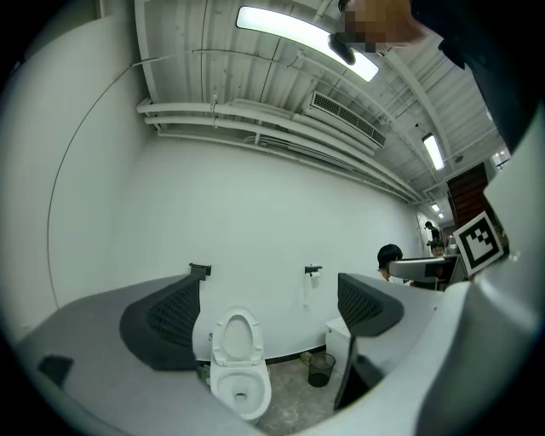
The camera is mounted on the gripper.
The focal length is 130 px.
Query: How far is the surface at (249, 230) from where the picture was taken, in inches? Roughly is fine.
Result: Approx. 50 inches.
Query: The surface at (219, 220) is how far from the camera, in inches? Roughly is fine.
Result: Approx. 48 inches.
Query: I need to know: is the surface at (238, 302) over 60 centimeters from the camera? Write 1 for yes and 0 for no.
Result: 1
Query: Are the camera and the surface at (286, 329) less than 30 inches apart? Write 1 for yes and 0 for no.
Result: 0
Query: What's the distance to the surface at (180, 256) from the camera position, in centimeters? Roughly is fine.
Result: Approx. 101 centimeters.
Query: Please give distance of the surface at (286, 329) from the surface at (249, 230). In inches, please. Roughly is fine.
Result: Approx. 44 inches.
